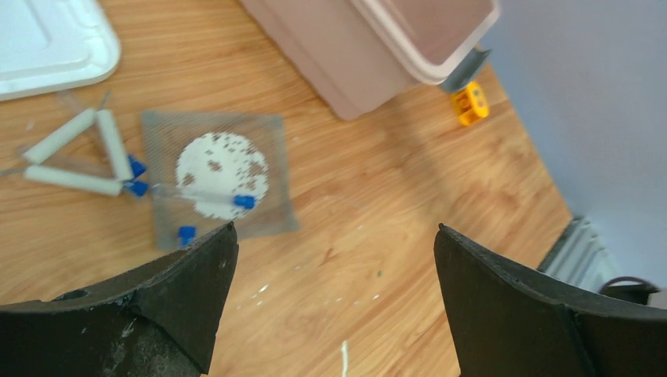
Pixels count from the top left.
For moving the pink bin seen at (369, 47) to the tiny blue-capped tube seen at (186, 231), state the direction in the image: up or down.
Down
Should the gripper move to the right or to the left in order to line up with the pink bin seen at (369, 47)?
Right
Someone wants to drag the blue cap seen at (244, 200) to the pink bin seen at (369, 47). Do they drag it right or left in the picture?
Right
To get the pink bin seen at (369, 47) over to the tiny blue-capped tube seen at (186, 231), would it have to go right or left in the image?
Left
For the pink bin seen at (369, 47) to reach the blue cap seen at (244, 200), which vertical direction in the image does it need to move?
Down
